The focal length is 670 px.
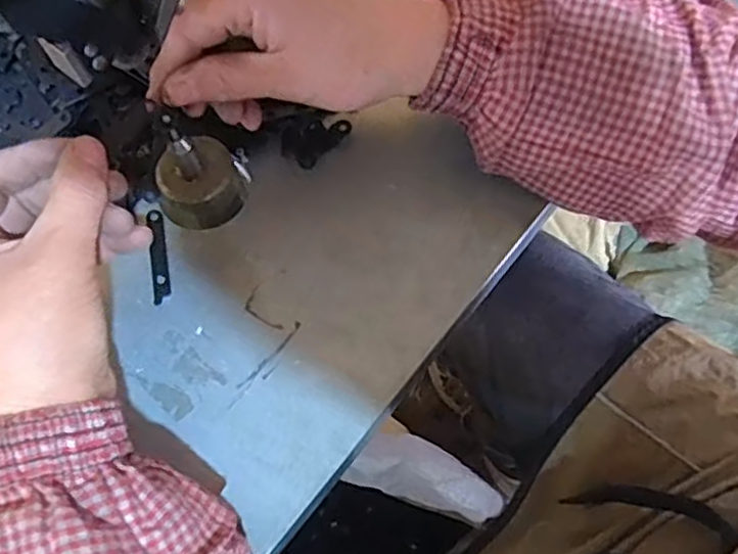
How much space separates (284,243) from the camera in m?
0.348

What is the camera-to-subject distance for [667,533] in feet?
1.335

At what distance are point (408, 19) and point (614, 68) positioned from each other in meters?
0.093

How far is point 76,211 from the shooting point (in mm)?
258

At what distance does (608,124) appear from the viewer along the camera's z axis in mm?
303

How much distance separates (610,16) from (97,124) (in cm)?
26.2

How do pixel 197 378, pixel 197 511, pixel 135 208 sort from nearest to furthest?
pixel 197 511 → pixel 197 378 → pixel 135 208

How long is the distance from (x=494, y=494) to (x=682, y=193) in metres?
0.306

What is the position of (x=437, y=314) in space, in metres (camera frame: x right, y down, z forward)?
(0.034, 0.018, 0.330)

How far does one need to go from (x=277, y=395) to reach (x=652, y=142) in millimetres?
208

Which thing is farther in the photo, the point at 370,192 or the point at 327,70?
the point at 370,192

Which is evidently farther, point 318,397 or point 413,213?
point 413,213

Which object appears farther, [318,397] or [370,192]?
[370,192]

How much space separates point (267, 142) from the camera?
36.5 centimetres

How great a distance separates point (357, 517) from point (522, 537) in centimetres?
22.2

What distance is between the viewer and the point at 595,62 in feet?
0.969

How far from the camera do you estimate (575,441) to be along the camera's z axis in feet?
1.705

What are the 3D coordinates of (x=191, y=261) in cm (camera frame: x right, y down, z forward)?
(-9.2, -0.8, 34.6)

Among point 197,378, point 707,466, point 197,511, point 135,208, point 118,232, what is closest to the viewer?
point 197,511

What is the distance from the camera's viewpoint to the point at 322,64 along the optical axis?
0.958 ft

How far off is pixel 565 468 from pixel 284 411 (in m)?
0.295

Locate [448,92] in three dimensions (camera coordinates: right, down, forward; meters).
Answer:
(0.036, -0.083, 0.303)

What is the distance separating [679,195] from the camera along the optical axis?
0.315 m
